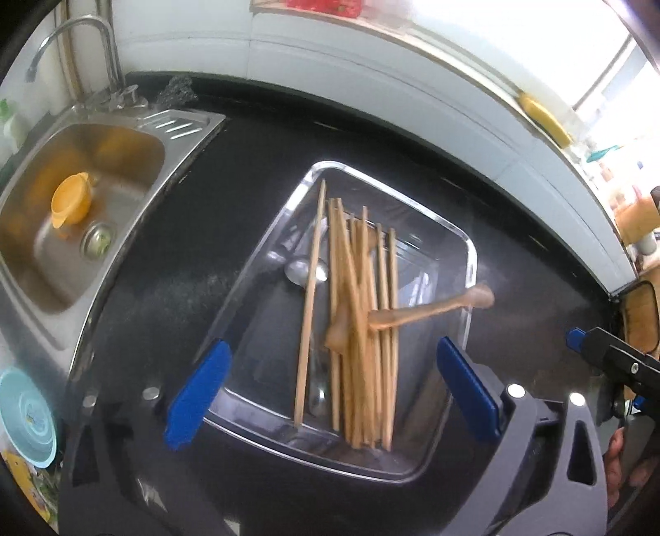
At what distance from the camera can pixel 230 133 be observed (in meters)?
0.304

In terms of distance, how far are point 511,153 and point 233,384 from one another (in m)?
0.474

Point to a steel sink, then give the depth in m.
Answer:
[136,123], 0.268 m

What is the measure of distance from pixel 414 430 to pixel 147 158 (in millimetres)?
455

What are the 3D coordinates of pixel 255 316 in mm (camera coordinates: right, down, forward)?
(-67, 44, 220)

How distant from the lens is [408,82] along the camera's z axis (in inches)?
10.40

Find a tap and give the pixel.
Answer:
[109, 45]

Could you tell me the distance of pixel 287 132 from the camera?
1.072 feet

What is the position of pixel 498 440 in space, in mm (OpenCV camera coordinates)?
(48, 49, 47)

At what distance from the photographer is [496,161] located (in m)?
0.319

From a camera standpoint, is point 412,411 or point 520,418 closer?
point 520,418

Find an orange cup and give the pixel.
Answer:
(71, 200)

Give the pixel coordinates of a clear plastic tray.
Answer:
[470,264]

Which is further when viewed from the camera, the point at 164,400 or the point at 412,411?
the point at 412,411

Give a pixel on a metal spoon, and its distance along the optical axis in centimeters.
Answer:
(303, 270), 24.7 centimeters

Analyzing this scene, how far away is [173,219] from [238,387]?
0.188 meters

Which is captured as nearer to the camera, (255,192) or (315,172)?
(315,172)

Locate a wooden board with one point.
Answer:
(641, 317)

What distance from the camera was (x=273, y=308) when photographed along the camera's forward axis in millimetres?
227

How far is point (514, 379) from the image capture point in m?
0.263

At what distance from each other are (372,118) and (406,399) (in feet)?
1.222

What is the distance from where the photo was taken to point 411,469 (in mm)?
155

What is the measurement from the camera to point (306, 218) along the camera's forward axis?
266 millimetres
